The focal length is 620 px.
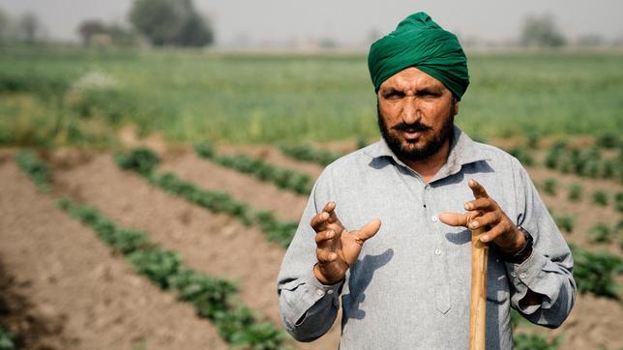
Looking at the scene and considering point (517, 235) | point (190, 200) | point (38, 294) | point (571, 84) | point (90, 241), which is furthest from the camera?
point (571, 84)

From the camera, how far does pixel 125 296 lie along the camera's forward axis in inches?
225

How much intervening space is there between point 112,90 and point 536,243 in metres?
20.5

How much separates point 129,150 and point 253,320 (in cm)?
860

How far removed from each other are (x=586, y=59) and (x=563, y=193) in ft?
163

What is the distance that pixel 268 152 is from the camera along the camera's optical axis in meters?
11.8

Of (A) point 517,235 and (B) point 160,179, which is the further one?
(B) point 160,179

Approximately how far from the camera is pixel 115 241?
6.99 meters

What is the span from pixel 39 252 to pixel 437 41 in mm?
6311

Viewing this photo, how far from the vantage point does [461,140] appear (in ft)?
6.49

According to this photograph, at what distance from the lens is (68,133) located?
558 inches

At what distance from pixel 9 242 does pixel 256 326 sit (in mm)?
4491

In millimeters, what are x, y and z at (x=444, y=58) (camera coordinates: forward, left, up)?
(1912, -409, 359)

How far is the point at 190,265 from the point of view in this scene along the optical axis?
641 centimetres

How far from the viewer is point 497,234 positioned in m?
1.67

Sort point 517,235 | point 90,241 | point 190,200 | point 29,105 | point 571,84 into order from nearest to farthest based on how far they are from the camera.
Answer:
1. point 517,235
2. point 90,241
3. point 190,200
4. point 29,105
5. point 571,84

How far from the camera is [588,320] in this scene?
4.54 metres

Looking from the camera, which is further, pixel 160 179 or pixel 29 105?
pixel 29 105

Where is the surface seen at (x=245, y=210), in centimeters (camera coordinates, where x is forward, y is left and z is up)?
(766, 82, -44)

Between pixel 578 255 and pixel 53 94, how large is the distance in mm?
18960

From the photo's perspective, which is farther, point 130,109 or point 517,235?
point 130,109

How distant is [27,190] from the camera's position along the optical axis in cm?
996

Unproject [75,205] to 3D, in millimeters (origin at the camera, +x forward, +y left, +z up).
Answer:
(8789, 3332, -431)
